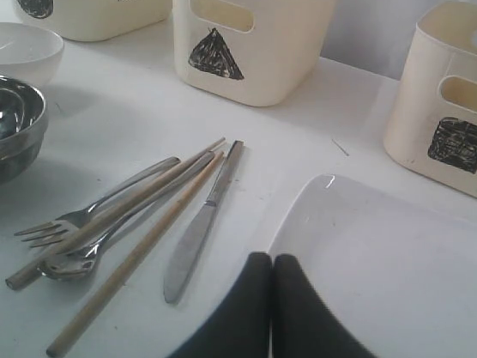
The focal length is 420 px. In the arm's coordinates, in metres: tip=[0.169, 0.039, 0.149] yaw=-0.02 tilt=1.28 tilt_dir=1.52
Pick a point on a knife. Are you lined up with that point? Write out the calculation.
Knife: pixel (198, 230)
Going straight down, the gripper lands: below the image
Offset right in the image ~ -0.041 m
Offset up in the image ~ 0.183 m
Image right, in the arm's axes = (cos(yaw), sin(yaw)) = (cos(-0.02), sin(-0.02)) = (1.000, -0.020)
Image up, in the arm's axes = (-sin(yaw), cos(yaw)) = (0.020, 1.000)
Move = offset right * image right + offset up * image up = -0.041 * (1.000, -0.020) + 0.183 * (0.020, 1.000) = (-0.037, 0.184) m
Target = tip + move = (0.169, 0.039) + (-0.037, 0.184) = (0.132, 0.223) m
Length of the move = sqrt((-0.037)**2 + 0.184**2) = 0.188 m
Lined up (within 0.02 m)? 0.188 >= 0.02, so no
